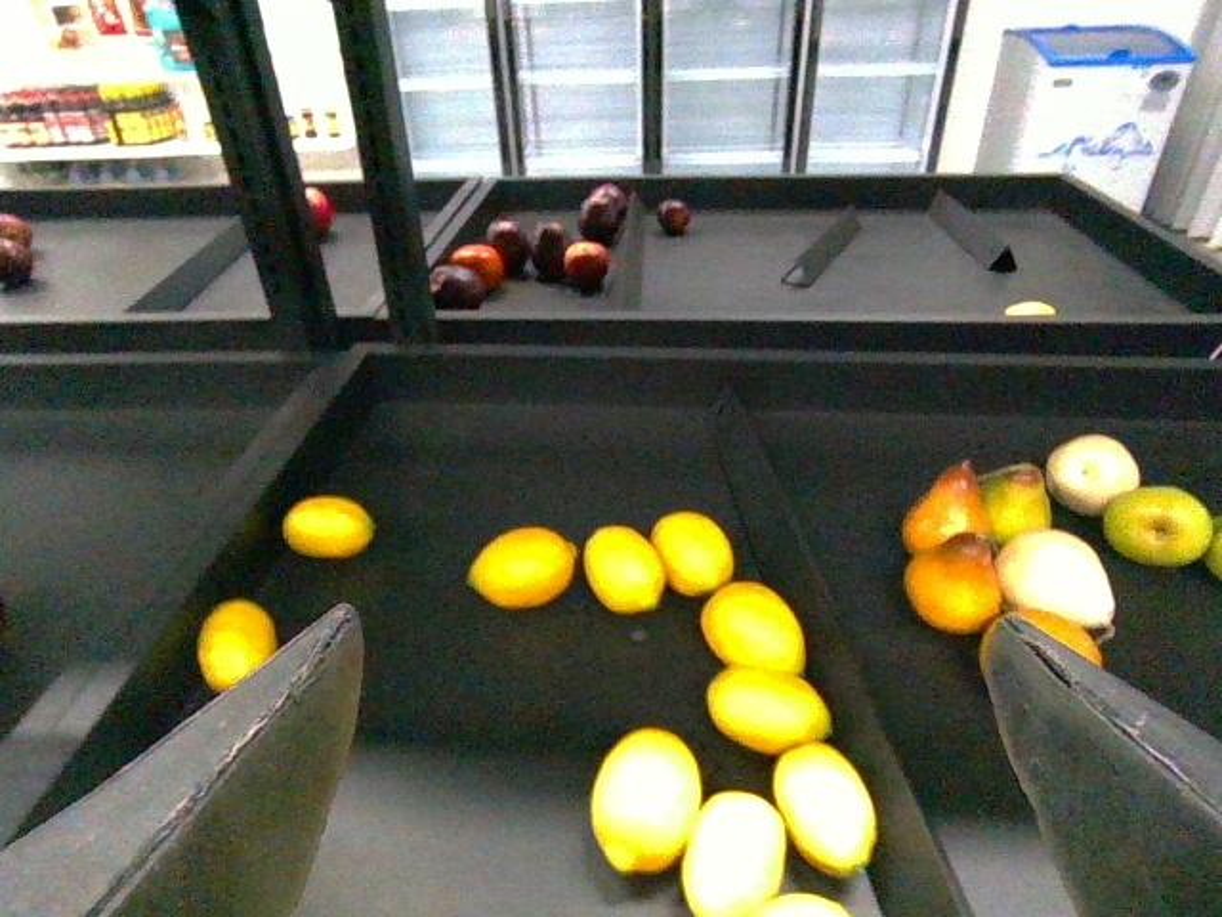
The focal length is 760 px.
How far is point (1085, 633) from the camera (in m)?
0.55
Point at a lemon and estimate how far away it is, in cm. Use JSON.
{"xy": [646, 784], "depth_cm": 45.1}
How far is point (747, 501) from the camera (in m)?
0.74
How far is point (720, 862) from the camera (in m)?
0.42
